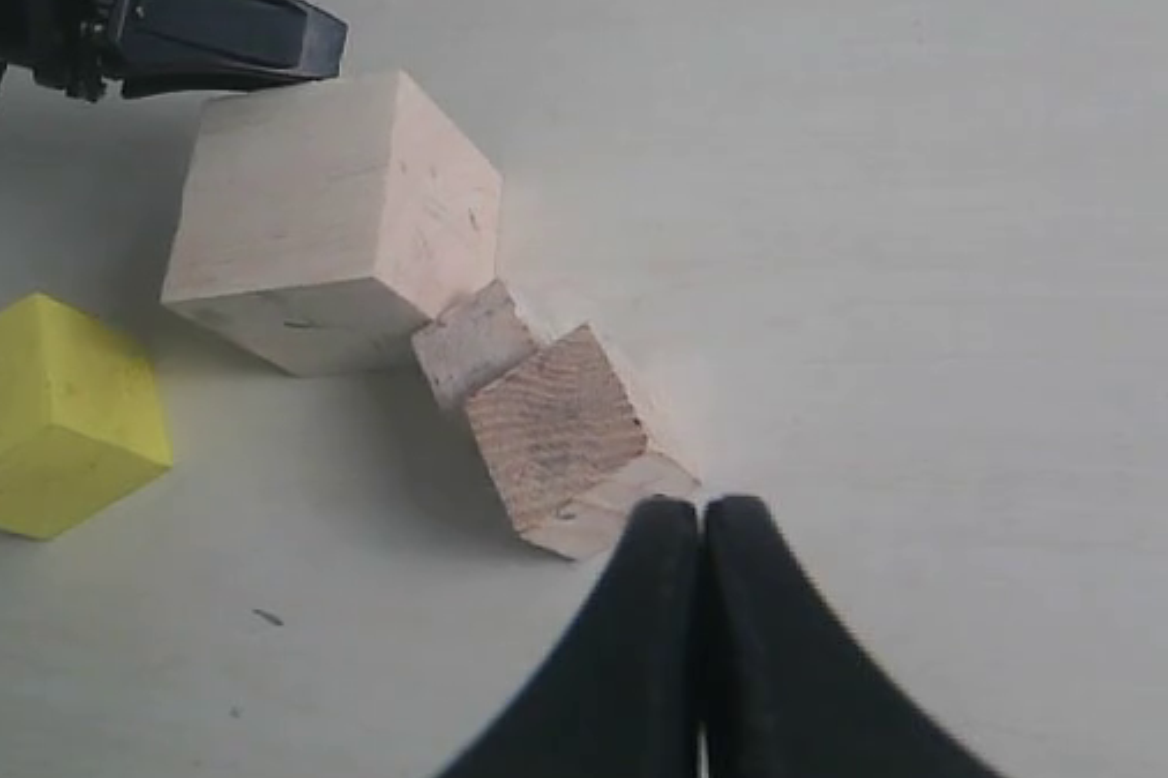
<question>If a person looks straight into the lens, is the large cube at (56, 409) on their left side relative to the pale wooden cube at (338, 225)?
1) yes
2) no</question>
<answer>2</answer>
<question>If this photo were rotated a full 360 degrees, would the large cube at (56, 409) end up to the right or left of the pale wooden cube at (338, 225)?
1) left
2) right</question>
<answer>1</answer>
